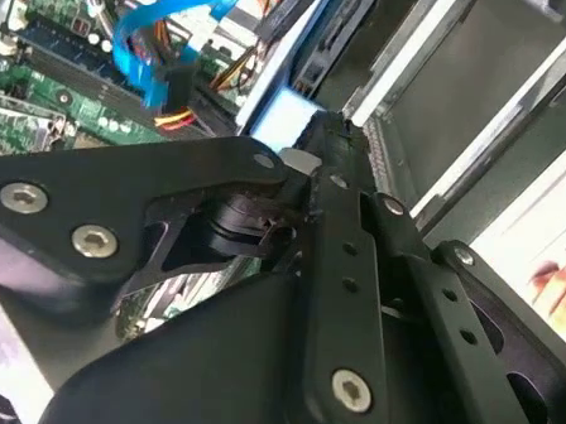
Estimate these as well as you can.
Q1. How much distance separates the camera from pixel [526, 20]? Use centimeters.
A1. 22.1

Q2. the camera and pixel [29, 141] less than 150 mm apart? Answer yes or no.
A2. No.

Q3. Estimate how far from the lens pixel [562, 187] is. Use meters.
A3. 0.387

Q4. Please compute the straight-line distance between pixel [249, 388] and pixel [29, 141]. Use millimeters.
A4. 359

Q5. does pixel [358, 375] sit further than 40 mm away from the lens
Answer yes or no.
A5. Yes.

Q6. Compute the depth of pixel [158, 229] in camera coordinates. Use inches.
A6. 3.9

